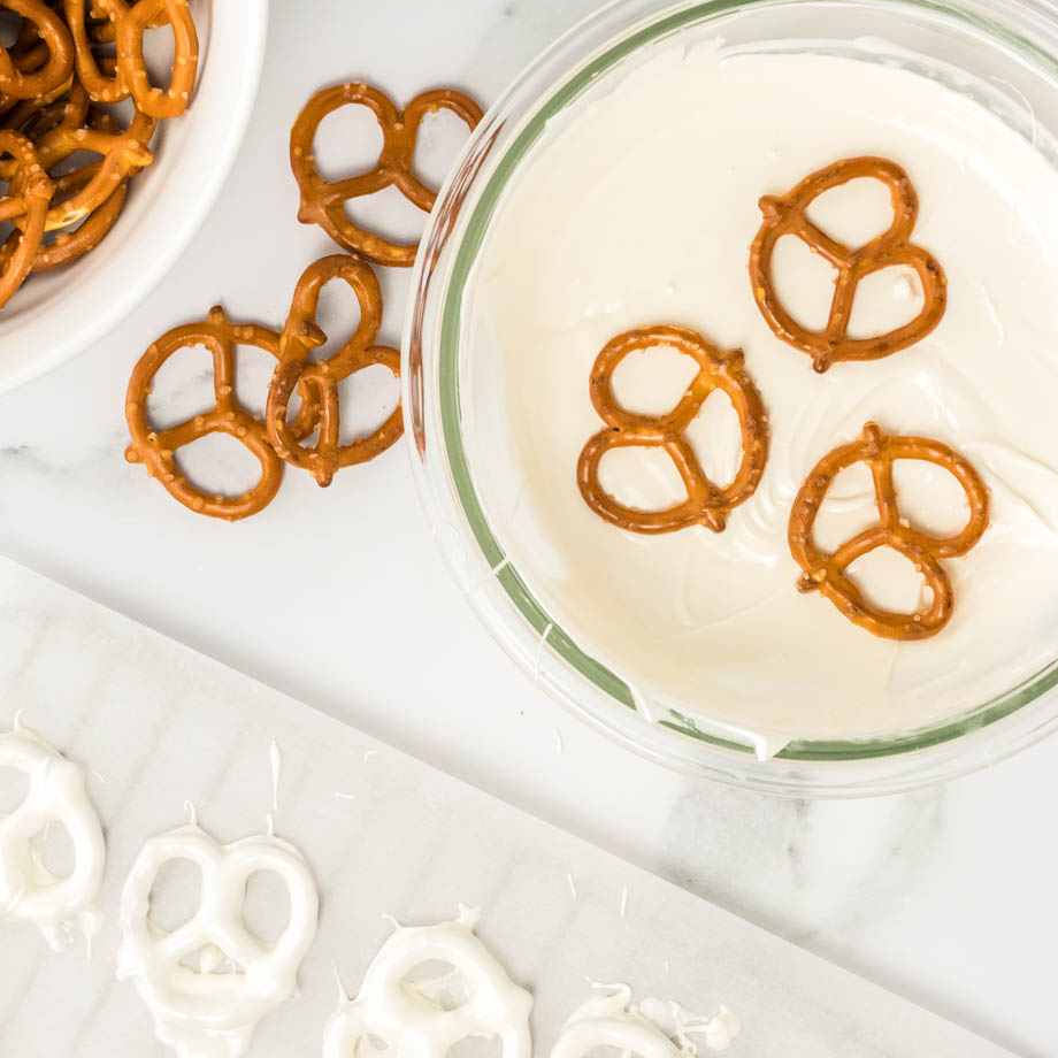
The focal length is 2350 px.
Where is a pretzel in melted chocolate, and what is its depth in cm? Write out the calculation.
Pixel: (845, 265)
Edges: (825, 168), (866, 358)
Size in the image = √((866 - 825)² + (358 - 168)²) = 194 px
Real size ≈ 4.1 cm
Depth = focal length · real size / size in the image = 2350 · 4.1 / 194 = 49.7 cm
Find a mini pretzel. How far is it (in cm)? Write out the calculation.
Pixel: (330, 373)
Edges: (322, 487), (340, 252)
Size in the image = √((340 - 322)² + (487 - 252)²) = 236 px
Real size ≈ 5.4 cm
Depth = focal length · real size / size in the image = 2350 · 5.4 / 236 = 53.8 cm
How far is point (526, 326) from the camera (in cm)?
51.7
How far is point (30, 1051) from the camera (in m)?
0.576
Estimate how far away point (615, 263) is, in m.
0.506
